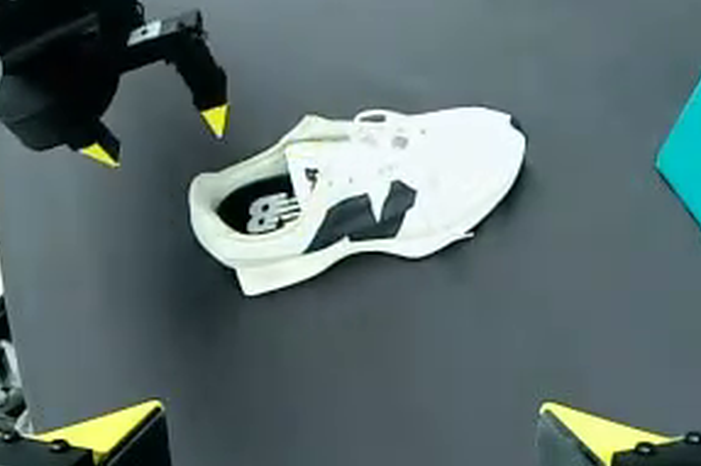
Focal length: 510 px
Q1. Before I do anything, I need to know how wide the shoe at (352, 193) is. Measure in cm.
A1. 11.2 centimetres

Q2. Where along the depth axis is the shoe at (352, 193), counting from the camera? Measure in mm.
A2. 386 millimetres

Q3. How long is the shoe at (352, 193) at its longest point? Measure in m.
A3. 0.286 metres

